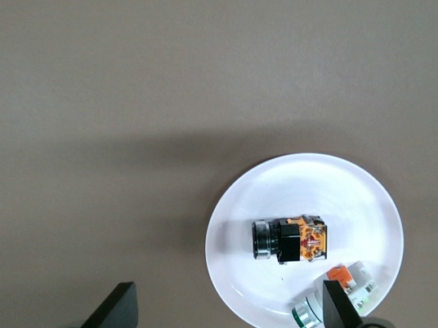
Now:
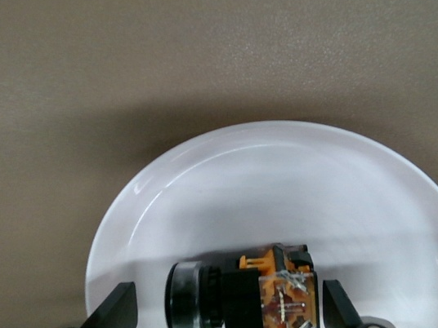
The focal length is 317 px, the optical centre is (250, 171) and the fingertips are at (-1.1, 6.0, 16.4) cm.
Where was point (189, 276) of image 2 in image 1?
[264, 227]
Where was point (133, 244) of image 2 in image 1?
[231, 211]
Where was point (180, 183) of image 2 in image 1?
[256, 181]
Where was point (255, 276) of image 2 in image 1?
[297, 227]
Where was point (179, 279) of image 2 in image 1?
[260, 228]
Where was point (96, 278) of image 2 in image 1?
[212, 227]
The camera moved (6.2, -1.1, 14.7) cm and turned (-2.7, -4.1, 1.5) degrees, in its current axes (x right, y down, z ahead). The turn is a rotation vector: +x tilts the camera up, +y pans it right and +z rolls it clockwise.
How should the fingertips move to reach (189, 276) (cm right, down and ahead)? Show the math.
Same point in image 1: (264, 227)
Lens distortion: small
Corrected for the turn = (264, 227) rotated by (2.7, 4.1, -1.5) degrees = (288, 211)
Disparity in x = 288 − 189 = 99 px
Pixels from centre = 288 − 250 = 38 px
Depth = (focal length × move right − pixels from centre × move ahead) ÷ disparity = (317 × 6.2 − 38 × 14.7) ÷ 99 = (1965.4 − 558.6) ÷ 99 = 1406.8 ÷ 99 = 14.2 cm
Right of the camera = (x − centre x) × depth ÷ focal length = (189 − 250) × 14.2 ÷ 317 = -2.7 cm
Down from the camera = (y − centre y) × depth ÷ focal length = (276 − 171) × 14.2 ÷ 317 = 4.7 cm
From the fingertips = (right, down, depth) − fingertips = (-2.7, 4.7, 14.2) − (-1.1, 6.0, 16.4) = (-1.6, -1.3, -2.2) cm
Would closing now pinch that exact spot? maybe
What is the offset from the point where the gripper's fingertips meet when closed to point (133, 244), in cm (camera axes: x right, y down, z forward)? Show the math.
Same point in image 1: (231, 211)
Lens distortion: small
Corrected for the turn = (231, 211) rotated by (2.7, 4.1, -1.5) degrees = (255, 196)
Disparity in x = 255 − 133 = 122 px
Pixels from centre = 255 − 250 = 5 px
Depth = (focal length × move right − pixels from centre × move ahead) ÷ disparity = (317 × 6.2 − 5 × 14.7) ÷ 122 = (1965.4 − 73.5) ÷ 122 = 1891.9 ÷ 122 = 15.5 cm
Right of the camera = (x − centre x) × depth ÷ focal length = (133 − 250) × 15.5 ÷ 317 = -5.7 cm
Down from the camera = (y − centre y) × depth ÷ focal length = (244 − 171) × 15.5 ÷ 317 = 3.6 cm
From the fingertips = (right, down, depth) − fingertips = (-5.7, 3.6, 15.5) − (-1.1, 6.0, 16.4) = (-4.6, -2.4, -0.9) cm
Would closing now pinch that exact spot? no
